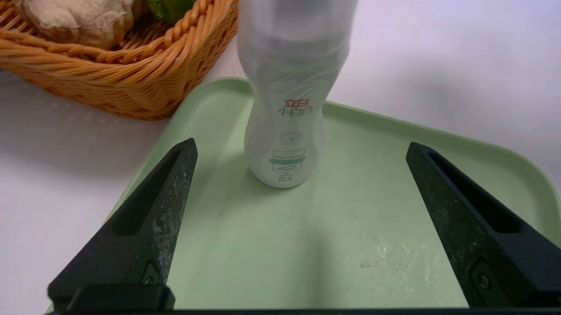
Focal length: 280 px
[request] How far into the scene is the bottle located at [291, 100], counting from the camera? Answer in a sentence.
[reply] The distance from the camera to the bottle located at [291, 100] is 112 millimeters.
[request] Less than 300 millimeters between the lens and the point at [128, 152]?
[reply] Yes
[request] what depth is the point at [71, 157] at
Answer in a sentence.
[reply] The camera sees the point at [71, 157] at a depth of 201 millimeters.
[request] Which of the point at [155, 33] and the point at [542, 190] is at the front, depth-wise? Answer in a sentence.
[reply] Of the point at [155, 33] and the point at [542, 190], the camera is closer to the point at [542, 190].
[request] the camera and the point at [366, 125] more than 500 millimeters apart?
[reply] No
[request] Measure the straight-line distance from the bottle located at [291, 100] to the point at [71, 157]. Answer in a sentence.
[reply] The distance separating the bottle located at [291, 100] and the point at [71, 157] is roughly 180 millimeters.
